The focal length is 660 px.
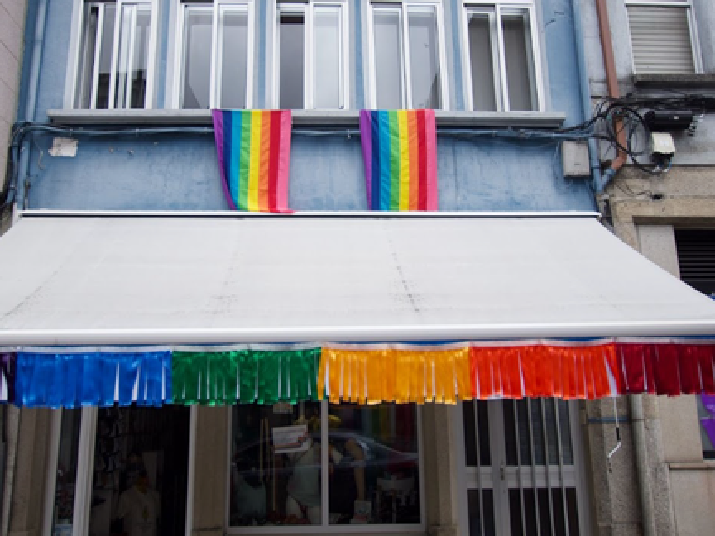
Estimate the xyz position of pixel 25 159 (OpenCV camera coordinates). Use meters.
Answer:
(-3.41, -1.12, 6.69)

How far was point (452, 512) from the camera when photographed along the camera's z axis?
667 cm

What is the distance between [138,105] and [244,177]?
167cm

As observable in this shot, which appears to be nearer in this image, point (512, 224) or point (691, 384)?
point (691, 384)

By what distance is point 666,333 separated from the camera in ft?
14.8

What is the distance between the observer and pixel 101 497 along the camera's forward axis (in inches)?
286

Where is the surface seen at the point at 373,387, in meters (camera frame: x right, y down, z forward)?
(0.10, 0.76, 4.27)

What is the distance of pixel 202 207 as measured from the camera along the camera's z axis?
6822 millimetres

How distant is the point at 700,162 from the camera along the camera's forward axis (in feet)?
23.5

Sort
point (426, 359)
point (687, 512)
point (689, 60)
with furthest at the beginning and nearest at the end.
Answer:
point (689, 60) > point (687, 512) > point (426, 359)

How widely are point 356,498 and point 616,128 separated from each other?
4835mm

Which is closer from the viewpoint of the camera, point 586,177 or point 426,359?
point 426,359

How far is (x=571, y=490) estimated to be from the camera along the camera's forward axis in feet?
22.7

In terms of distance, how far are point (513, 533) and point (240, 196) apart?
14.5 feet

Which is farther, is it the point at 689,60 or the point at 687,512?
the point at 689,60

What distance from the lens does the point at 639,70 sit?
7661 mm

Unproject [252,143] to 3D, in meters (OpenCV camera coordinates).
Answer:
(-1.10, -1.32, 6.84)

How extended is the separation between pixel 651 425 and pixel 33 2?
312 inches

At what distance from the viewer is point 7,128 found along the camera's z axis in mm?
6681

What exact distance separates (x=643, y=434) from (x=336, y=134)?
4.32 metres

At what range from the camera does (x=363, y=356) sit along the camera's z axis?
4.29 metres

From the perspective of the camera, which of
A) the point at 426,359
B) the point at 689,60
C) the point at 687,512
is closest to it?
the point at 426,359

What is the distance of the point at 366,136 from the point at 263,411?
10.2ft
